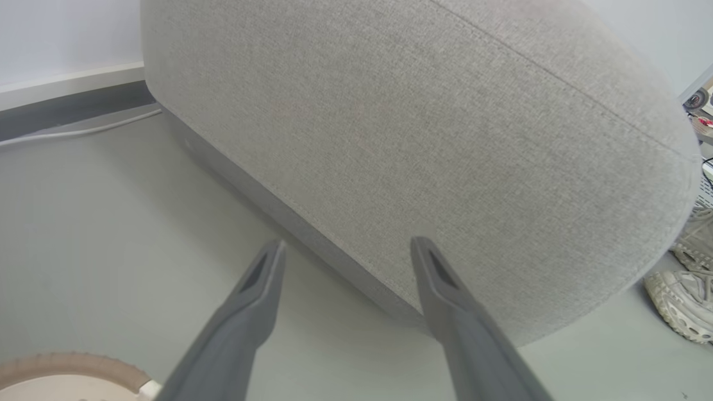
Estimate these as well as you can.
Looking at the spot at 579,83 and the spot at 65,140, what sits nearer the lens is the spot at 579,83.
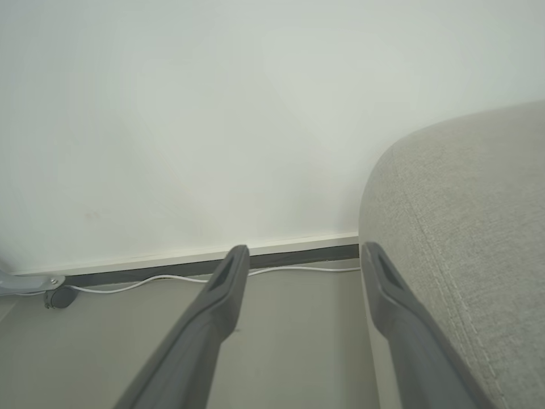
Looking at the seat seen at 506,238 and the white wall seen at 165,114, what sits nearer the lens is the seat.
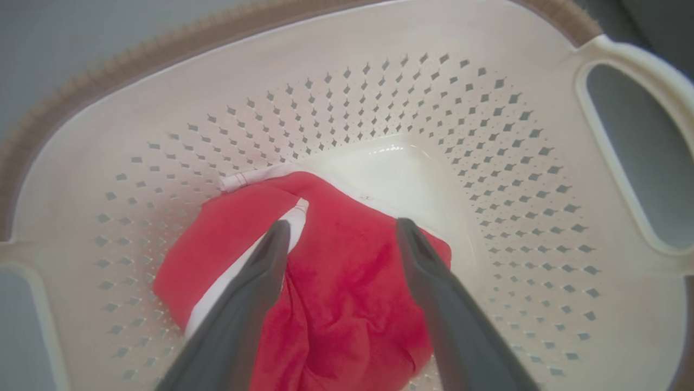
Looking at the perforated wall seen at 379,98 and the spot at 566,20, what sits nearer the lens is the spot at 566,20.
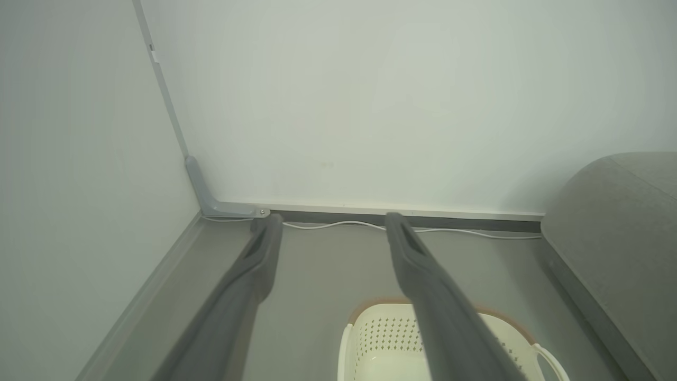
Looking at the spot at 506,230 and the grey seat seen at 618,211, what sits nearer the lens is the grey seat seen at 618,211.
